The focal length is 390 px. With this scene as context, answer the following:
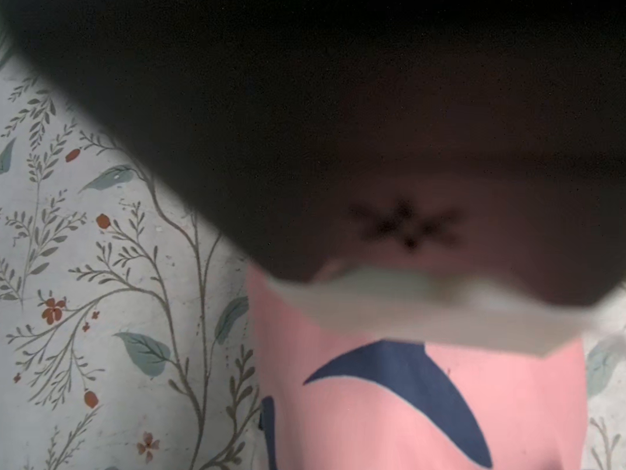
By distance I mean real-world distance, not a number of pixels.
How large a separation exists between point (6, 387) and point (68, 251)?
0.07 meters

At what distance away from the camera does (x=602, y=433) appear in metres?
0.12

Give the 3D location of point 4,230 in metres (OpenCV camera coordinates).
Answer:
(-0.167, -0.001, 0.248)

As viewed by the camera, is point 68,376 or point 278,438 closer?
point 278,438

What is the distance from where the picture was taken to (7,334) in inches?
8.77

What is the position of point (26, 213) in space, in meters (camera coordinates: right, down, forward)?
(-0.155, -0.010, 0.248)

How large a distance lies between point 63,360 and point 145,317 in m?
0.04

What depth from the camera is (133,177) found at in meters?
0.23

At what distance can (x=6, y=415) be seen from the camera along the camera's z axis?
0.674ft

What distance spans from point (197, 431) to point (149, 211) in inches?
4.23

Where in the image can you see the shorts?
[399,439]

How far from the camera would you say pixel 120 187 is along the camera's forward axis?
233 millimetres

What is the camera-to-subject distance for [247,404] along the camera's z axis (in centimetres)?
16.9

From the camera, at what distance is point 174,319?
0.19 meters

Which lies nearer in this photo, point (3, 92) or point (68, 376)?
point (68, 376)

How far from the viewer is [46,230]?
0.782 feet
